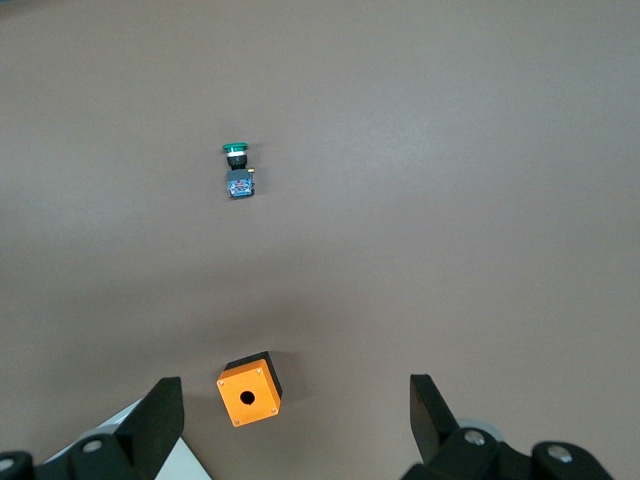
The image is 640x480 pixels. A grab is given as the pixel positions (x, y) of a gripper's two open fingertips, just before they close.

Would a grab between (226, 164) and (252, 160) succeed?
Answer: Yes

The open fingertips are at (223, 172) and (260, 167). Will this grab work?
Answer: Yes

